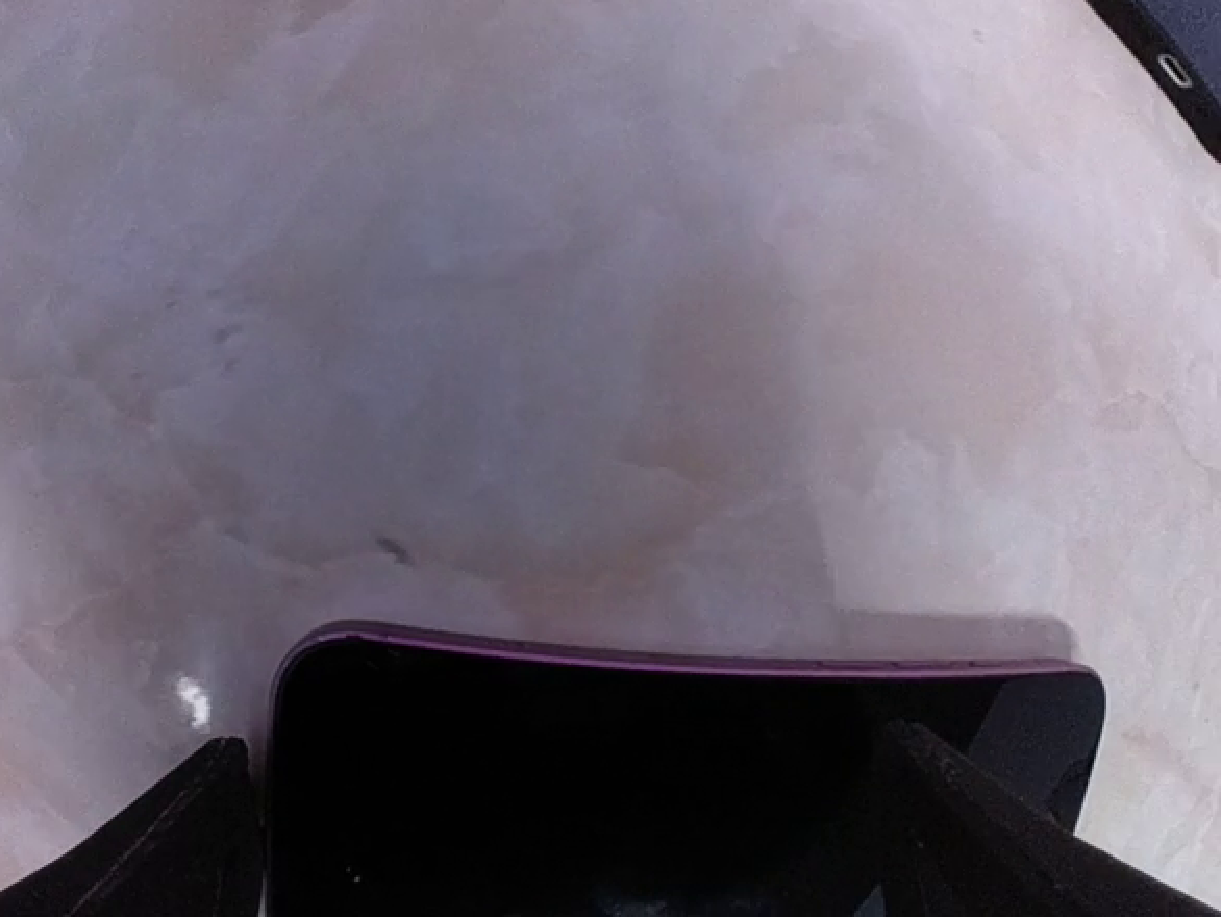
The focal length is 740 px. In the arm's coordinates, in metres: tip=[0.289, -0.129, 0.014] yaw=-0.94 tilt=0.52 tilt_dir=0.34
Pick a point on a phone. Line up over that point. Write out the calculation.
Phone: at (455, 776)
Where the gripper would land: (563, 776)
Gap right in the image ≈ -0.015 m
Gap up in the image ≈ 0.001 m
Image right, in the arm's axes = (cos(yaw), sin(yaw)) = (cos(-0.94), sin(-0.94)) = (0.590, -0.808)
Image up, in the arm's axes = (-sin(yaw), cos(yaw)) = (0.808, 0.590)
Move = gap right × image right + gap up × image up = -0.015 × (0.590, -0.808) + 0.001 × (0.808, 0.590) = (-0.008, 0.013) m
New position = tip + move = (0.289, -0.129) + (-0.008, 0.013) = (0.281, -0.116) m
Distance to move = √((-0.008)² + 0.013²) = 0.015 m
Lined up to begin with (within 0.02 m)? 0.015 < 0.02, so yes
